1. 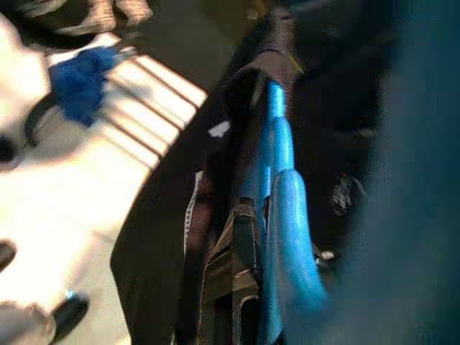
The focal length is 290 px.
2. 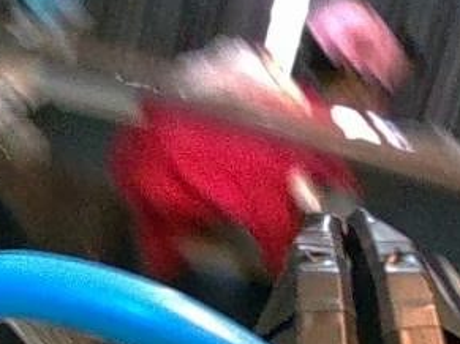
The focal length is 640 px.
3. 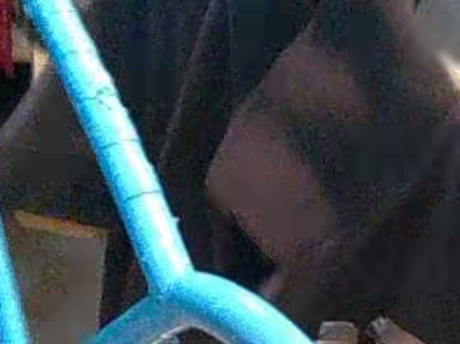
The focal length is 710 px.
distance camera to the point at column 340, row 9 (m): 0.31
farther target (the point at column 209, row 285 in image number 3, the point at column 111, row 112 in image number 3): point at column 111, row 112 in image number 3
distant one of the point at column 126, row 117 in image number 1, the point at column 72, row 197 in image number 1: point at column 126, row 117 in image number 1
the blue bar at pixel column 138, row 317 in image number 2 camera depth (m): 0.06
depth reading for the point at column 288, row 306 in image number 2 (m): 0.08
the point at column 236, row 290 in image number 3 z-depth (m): 0.08
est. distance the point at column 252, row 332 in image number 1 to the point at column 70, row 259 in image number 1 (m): 0.80
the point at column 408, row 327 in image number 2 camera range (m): 0.07
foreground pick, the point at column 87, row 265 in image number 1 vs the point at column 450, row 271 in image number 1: point at column 450, row 271 in image number 1
